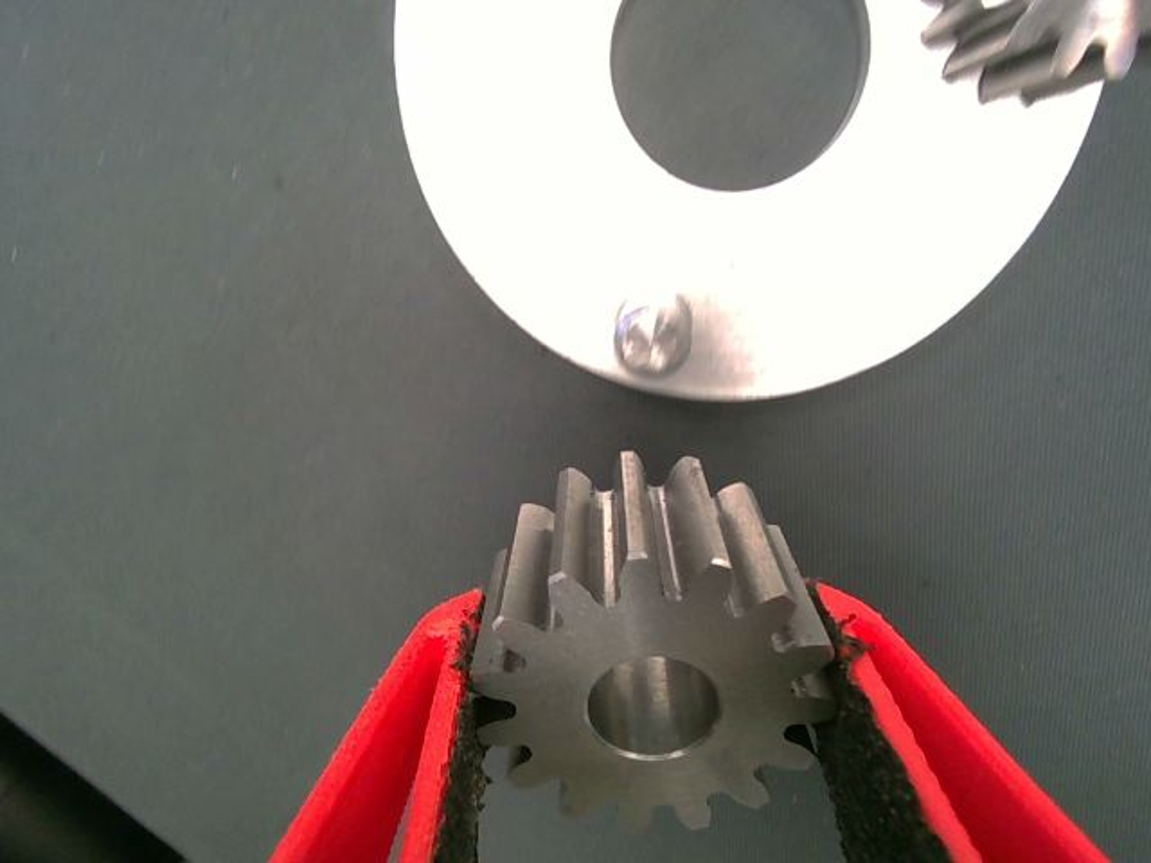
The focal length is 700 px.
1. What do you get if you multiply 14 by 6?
Multiplying 14 by 6 gives 84.
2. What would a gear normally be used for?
A gear is normally used to pass turning motion from one machine part to another.
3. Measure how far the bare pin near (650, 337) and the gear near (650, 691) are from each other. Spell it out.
eight centimetres
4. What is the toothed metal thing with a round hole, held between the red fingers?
It is a metal gear.
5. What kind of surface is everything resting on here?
Everything is on a plain, dark grey surface.
